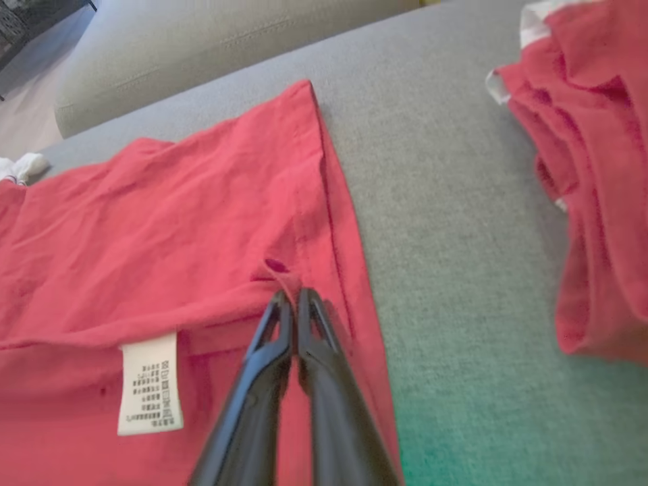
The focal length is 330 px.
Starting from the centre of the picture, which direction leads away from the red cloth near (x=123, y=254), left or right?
Right
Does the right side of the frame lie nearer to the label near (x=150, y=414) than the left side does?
No
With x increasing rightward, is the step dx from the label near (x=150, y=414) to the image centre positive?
Yes
